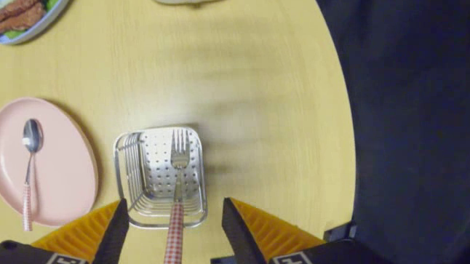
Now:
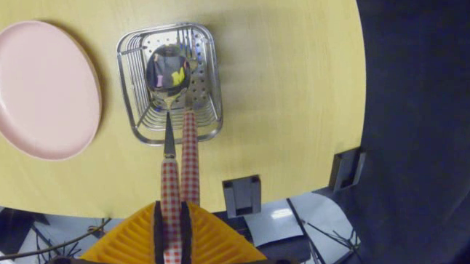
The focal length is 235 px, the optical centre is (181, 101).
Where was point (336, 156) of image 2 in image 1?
[326, 232]
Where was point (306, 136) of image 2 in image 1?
[294, 219]
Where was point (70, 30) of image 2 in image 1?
[74, 114]
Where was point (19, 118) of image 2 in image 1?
[18, 183]
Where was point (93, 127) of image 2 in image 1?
[88, 205]
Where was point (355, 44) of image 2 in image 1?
[344, 127]
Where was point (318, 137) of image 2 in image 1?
[306, 219]
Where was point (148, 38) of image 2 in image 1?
[146, 134]
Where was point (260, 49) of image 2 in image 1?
[249, 143]
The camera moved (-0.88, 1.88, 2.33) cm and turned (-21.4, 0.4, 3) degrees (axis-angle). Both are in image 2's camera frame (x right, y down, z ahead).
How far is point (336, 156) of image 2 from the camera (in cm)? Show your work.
Match in image 1: (326, 232)
Lens distortion: too large to triangulate
Depth ~ 29.8 cm
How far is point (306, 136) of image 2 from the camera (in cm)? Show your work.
Match in image 1: (294, 219)
Lens distortion: too large to triangulate
Depth ~ 29.3 cm
